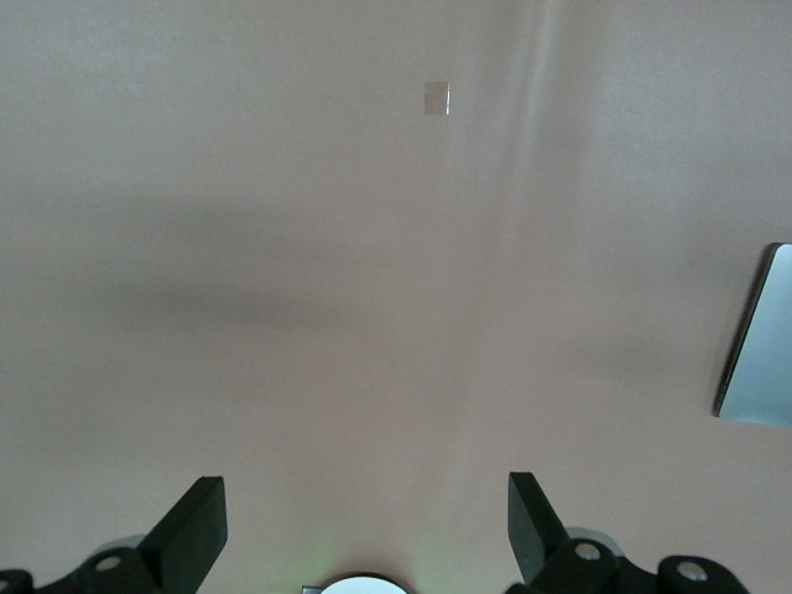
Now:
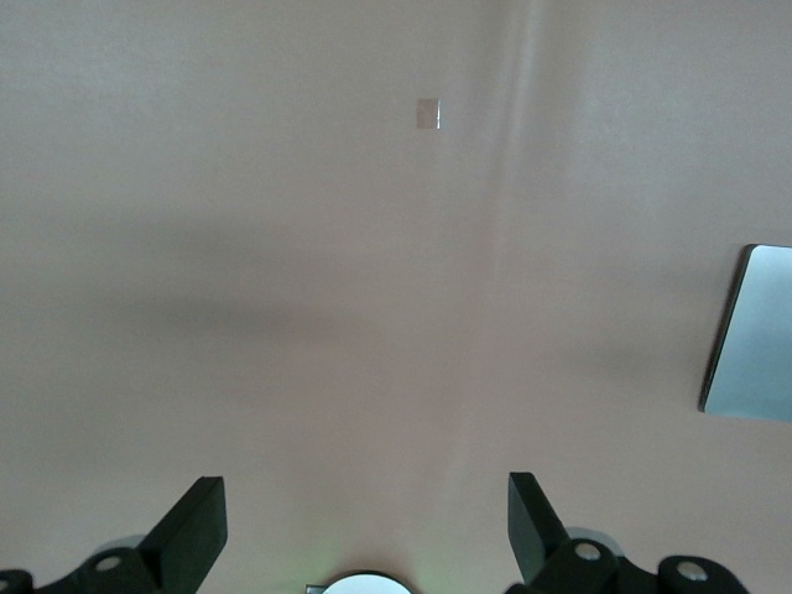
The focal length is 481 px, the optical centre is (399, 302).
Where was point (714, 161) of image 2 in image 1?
[741, 153]
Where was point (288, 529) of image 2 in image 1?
[284, 529]
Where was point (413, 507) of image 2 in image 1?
[414, 509]
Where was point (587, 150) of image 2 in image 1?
[605, 139]
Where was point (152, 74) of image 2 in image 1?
[142, 51]
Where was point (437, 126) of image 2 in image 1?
[446, 112]
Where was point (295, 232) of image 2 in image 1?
[293, 222]
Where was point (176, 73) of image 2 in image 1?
[167, 50]
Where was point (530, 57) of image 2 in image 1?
[547, 38]
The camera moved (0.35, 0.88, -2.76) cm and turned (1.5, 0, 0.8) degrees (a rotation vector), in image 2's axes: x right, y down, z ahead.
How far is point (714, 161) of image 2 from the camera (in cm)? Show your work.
In image 1: (741, 153)
Lens distortion: small
Corrected for the turn = (741, 153) rotated by (-1.5, 0, -0.8) degrees = (736, 162)
Disparity in x = 736 - 714 = 22 px
Pixels from centre = 736 - 399 = 337 px
Depth = (focal length * move right - pixels from centre * move ahead) / disparity = (481 * 0.35 - 337 * (-2.76)) / 22 = (168.35 - (-930.12)) / 22 = 1098.47 / 22 = 49.9 cm
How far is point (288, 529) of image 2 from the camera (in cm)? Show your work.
In image 1: (284, 529)
Lens distortion: small
Corrected for the turn = (284, 529) rotated by (-1.5, 0, -0.8) degrees = (286, 546)
Disparity in y = 546 - 529 = 17 px
Pixels from centre = 546 - 302 = 244 px
Depth = (focal length * move down - pixels from centre * move ahead) / disparity = (481 * 0.88 - 244 * (-2.76)) / 17 = (423.28 - (-673.44)) / 17 = 1096.72 / 17 = 64.5 cm
